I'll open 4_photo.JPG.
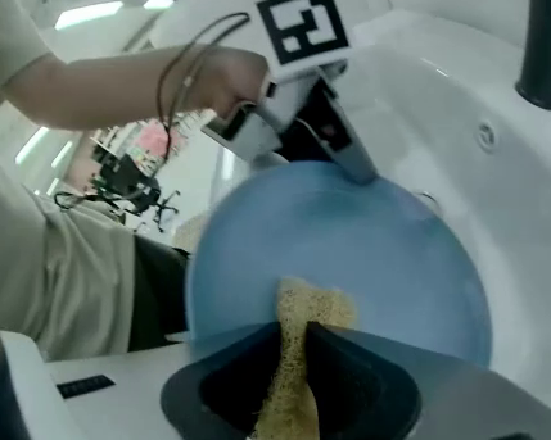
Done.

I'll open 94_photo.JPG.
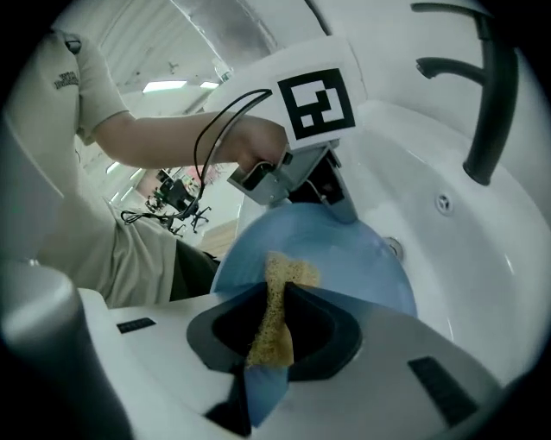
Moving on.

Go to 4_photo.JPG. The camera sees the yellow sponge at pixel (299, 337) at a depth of 3.9 inches.
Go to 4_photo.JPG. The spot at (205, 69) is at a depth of 6.1 inches.
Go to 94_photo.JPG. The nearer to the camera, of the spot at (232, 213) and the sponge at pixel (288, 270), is the sponge at pixel (288, 270).
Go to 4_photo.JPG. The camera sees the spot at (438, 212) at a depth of 7.5 inches.
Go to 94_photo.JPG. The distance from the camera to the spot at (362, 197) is 10.2 inches.
